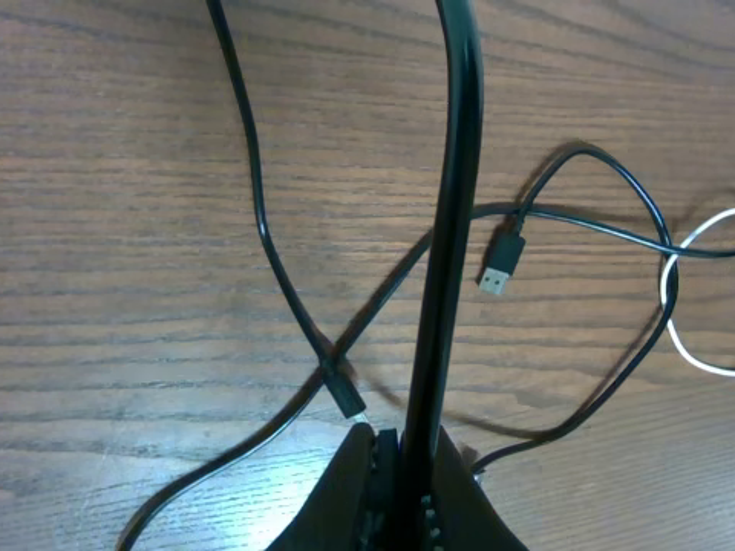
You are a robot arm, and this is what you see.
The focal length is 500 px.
Query: In this picture, how far from the camera is point (x=71, y=170)?
A: 123 mm B: 40 mm C: 216 mm D: 70 mm
Result: C: 216 mm
Query: Depth-wise, point (x=380, y=257) or point (x=650, y=459): which comes first?
A: point (x=650, y=459) B: point (x=380, y=257)
Result: B: point (x=380, y=257)
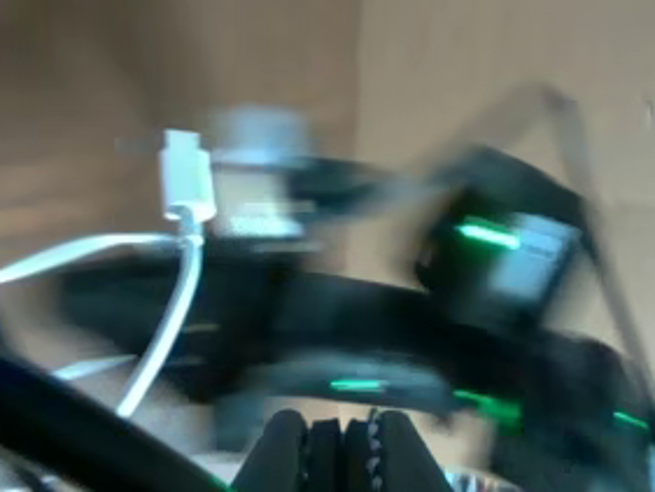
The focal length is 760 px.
Query: In this picture, how far from the camera is point (x=639, y=232)?
A: 1650 mm B: 507 mm C: 914 mm
Result: C: 914 mm
Query: Depth-wise, point (x=360, y=320) or point (x=390, y=420): which comes first?
A: point (x=390, y=420) B: point (x=360, y=320)
Result: A: point (x=390, y=420)
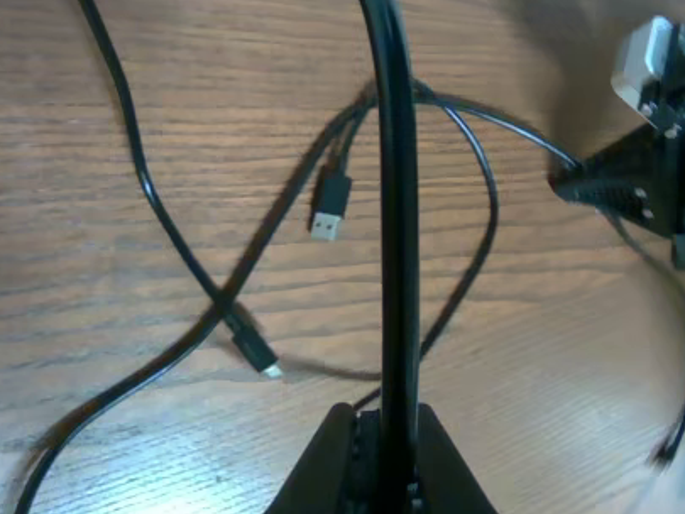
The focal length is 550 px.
Query: In this picture, how far from the camera is point (x=229, y=31)?
A: 413 mm B: 254 mm
Result: B: 254 mm
Query: Depth-wise, point (x=256, y=484) or point (x=550, y=203): which comes first?
A: point (x=550, y=203) B: point (x=256, y=484)
Result: B: point (x=256, y=484)
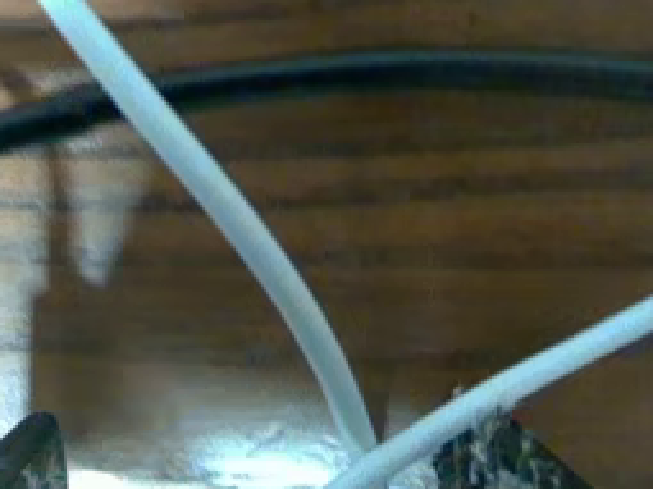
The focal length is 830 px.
Query: In this picture, how far from the camera is point (x=37, y=385)?
A: 186 mm B: 102 mm
Result: B: 102 mm
